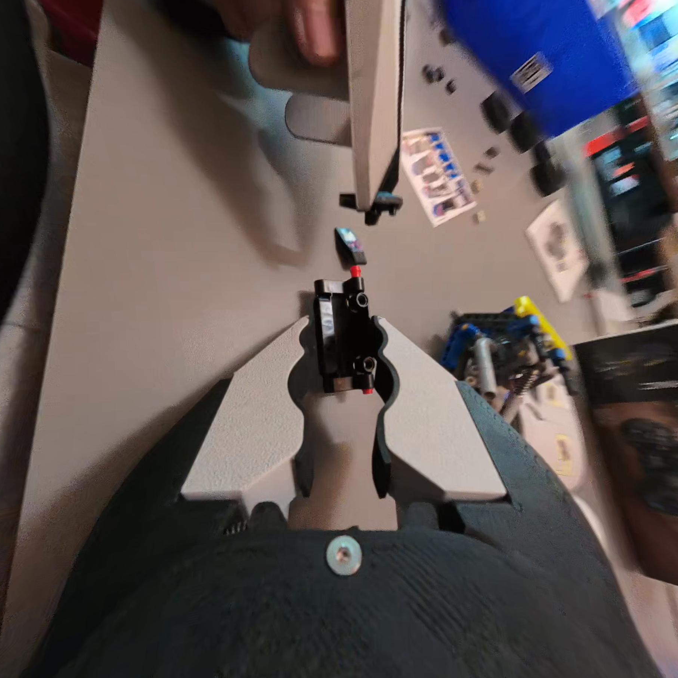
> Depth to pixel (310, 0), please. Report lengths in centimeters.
10.3 centimeters.
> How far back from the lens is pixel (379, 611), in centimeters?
I'd say 4.3 centimeters.
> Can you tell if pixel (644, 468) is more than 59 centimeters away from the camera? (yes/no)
No
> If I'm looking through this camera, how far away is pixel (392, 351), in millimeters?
The depth is 105 millimeters.
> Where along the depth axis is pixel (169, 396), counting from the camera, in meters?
It's 0.115 meters away.
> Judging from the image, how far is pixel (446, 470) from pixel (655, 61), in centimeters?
Around 655.8 centimeters.
